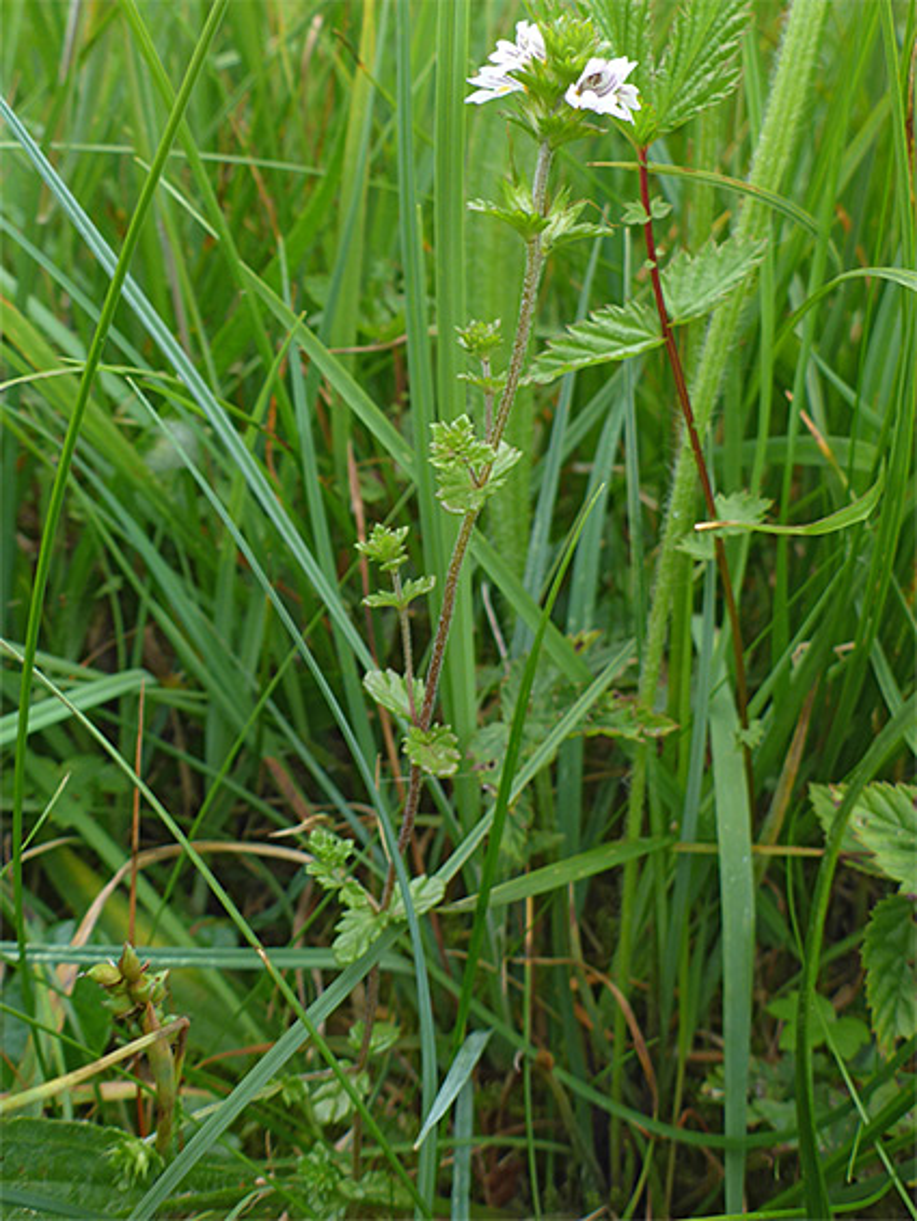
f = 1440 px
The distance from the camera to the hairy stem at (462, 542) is 218 mm.
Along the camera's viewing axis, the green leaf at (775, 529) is 228 mm out.
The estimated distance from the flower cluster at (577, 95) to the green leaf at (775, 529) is 74 mm.
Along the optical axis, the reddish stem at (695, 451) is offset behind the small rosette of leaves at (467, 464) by 34 mm.
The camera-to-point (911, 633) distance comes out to 278 mm.
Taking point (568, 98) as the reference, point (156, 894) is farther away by 100 mm.
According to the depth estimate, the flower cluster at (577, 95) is 194 mm from the camera.
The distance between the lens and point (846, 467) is 285 mm.
